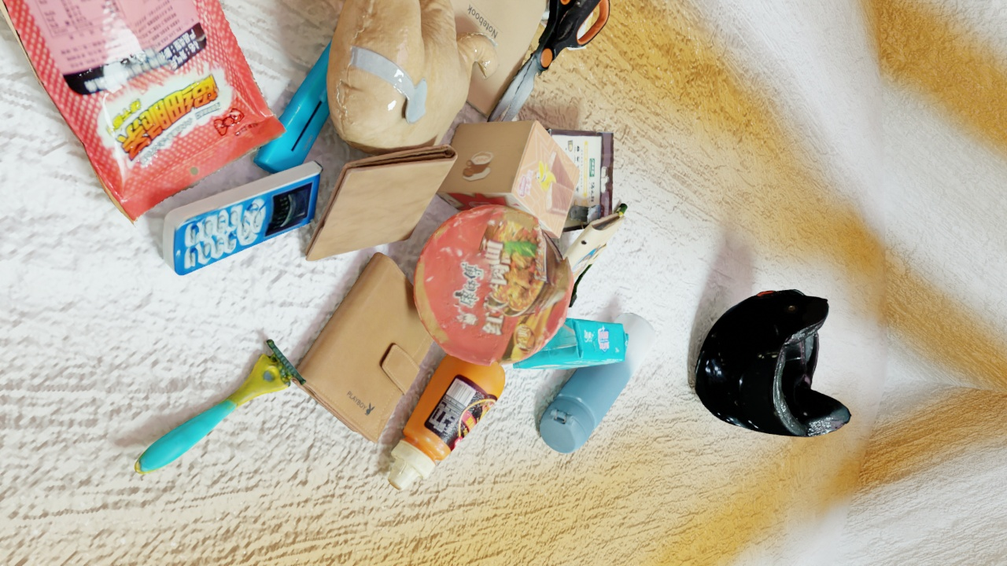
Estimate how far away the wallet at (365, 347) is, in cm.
62.1
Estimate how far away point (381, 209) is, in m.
0.569
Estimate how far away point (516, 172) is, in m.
0.660
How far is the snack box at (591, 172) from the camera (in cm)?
82.0
